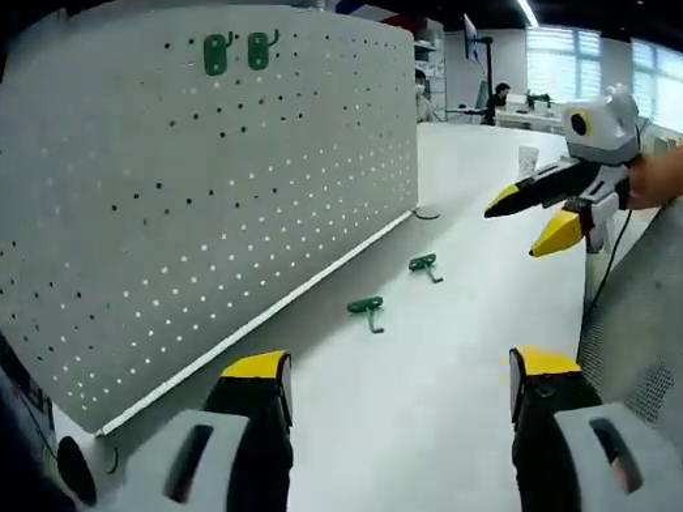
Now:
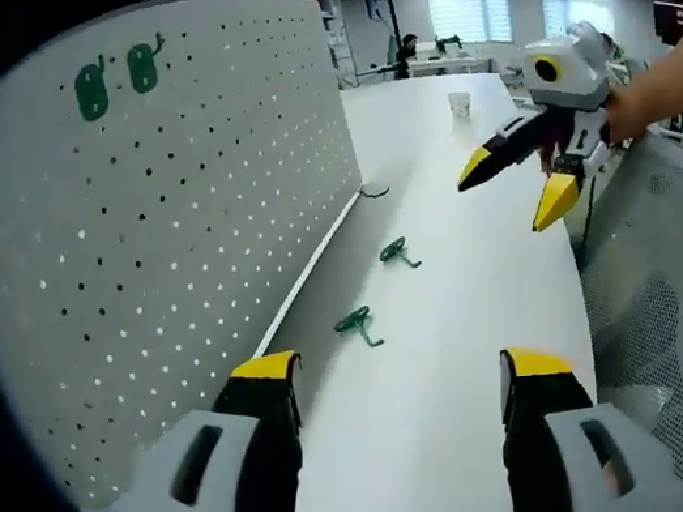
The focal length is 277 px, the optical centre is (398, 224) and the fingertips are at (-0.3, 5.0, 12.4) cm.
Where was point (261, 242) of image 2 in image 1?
[298, 227]
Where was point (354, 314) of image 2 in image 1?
[368, 301]
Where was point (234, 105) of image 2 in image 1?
[323, 102]
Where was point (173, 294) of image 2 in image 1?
[207, 236]
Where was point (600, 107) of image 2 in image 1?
[622, 164]
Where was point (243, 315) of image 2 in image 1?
[261, 279]
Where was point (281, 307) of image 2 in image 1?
[299, 287]
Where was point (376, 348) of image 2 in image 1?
[378, 334]
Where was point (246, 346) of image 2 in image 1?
[255, 304]
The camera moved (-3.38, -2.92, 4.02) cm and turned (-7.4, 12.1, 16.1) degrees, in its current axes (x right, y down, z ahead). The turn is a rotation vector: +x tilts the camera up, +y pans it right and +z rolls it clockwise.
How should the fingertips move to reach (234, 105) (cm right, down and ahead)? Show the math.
Same point in image 1: (323, 102)
Lens distortion: too large to triangulate
Depth: about 22.7 cm
Right of the camera: about -16.7 cm
Down from the camera: about -12.2 cm
Offset = (right, down, depth) - fingertips = (-16.7, -12.2, 22.7) - (-0.3, 5.0, 12.4) = (-16.4, -17.2, 10.3) cm
Would closing now pinch that exact spot? no
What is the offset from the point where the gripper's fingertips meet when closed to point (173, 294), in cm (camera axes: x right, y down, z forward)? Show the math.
Same point in image 1: (207, 236)
Lens distortion: too large to triangulate
Depth: about 17.1 cm
Right of the camera: about -19.1 cm
Down from the camera: about 5.9 cm
Offset = (right, down, depth) - fingertips = (-19.1, 5.9, 17.1) - (-0.3, 5.0, 12.4) = (-18.8, 0.9, 4.7) cm
Would closing now pinch that exact spot? no
